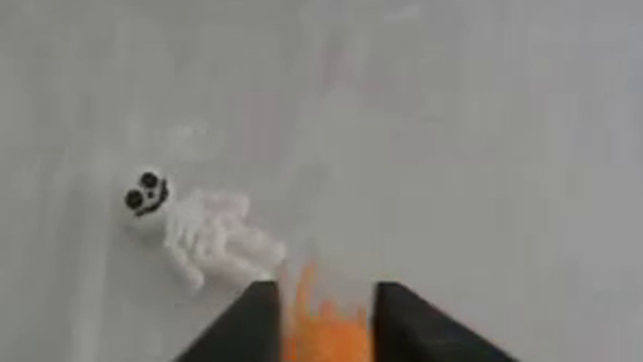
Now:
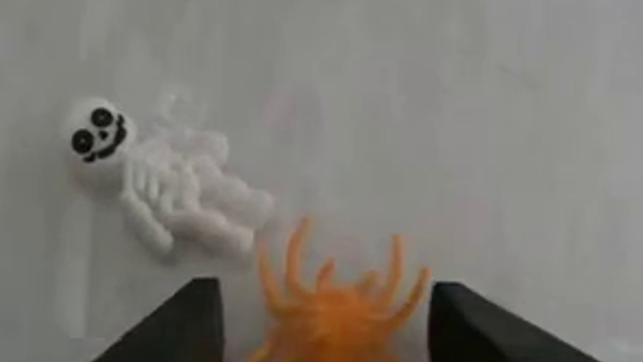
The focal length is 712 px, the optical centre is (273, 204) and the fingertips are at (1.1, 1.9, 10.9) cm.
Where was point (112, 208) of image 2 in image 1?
[155, 255]
